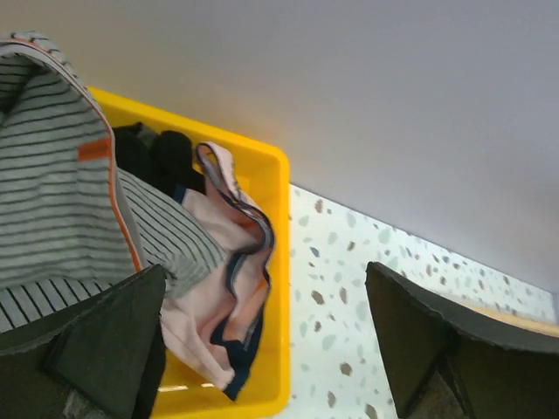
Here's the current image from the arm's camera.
Figure out whether the spot at pixel 453,349 or the spot at pixel 233,122 is nearer the camera.
Answer: spot at pixel 453,349
How far into the scene is the spot at pixel 320,402, counting from the camera in millimeters? Digits only.
Answer: 376
What's the length of the vector from the spot at pixel 233,122 to the spot at pixel 453,349 in millimeters? Digits only.
Answer: 301
Need depth of the spot at pixel 136,296 from the camera. (Unit: millimeters) Digits only.
Answer: 118
Find the depth of the spot at pixel 436,317. (Unit: millimeters) Digits only.
Answer: 87
The spot at pixel 74,340 is how far from the camera in millimeters? Digits only.
Answer: 82
What is the depth value of the spot at pixel 396,217 in millimeters? Digits only.
Answer: 506
Say how far the spot at pixel 436,317 is from the spot at pixel 320,402. (Unit: millimeters) Digits only.
Answer: 344
